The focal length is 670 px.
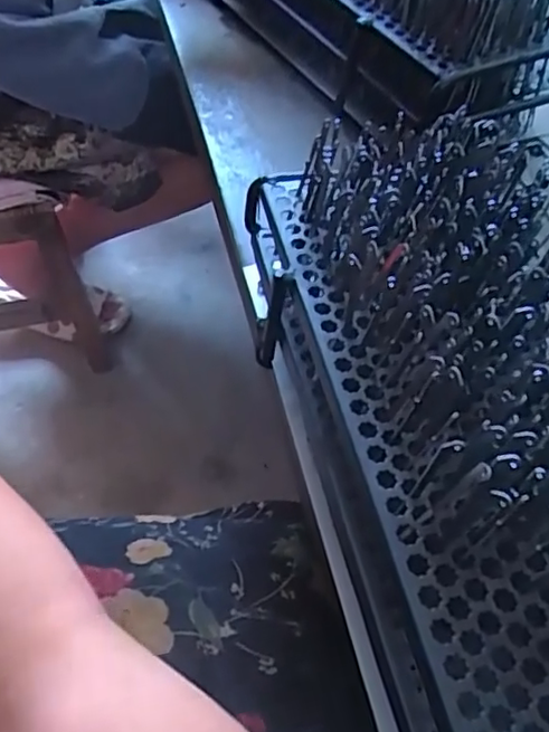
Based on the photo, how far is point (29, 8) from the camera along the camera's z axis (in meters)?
0.647

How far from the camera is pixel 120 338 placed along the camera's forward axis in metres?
1.034

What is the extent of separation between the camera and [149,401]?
3.412ft

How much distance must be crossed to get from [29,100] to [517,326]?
602 mm

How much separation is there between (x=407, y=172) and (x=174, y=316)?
0.759m

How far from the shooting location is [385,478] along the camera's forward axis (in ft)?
0.914

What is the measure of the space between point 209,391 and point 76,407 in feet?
0.680

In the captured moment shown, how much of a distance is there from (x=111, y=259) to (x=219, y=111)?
0.608 metres

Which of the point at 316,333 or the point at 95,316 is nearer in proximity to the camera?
the point at 316,333

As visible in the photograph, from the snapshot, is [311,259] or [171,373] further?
[171,373]

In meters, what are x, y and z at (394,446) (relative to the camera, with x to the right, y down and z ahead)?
(0.050, 0.034, 0.289)

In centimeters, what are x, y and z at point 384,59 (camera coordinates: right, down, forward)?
(8.1, -23.0, 51.1)

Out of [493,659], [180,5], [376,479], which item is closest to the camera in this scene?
[493,659]

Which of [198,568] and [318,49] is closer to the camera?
[198,568]

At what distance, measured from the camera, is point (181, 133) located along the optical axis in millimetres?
775

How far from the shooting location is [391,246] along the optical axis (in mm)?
312

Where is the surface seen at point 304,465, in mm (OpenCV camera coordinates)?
(16, 54, 369)

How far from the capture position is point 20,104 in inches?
26.63

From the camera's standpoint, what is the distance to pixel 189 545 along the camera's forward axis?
0.391m

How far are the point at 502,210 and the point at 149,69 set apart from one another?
52.4cm

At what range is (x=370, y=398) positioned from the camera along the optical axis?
30.4 cm

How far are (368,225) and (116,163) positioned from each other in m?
0.524

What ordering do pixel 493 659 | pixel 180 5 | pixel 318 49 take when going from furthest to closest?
pixel 180 5 > pixel 318 49 > pixel 493 659
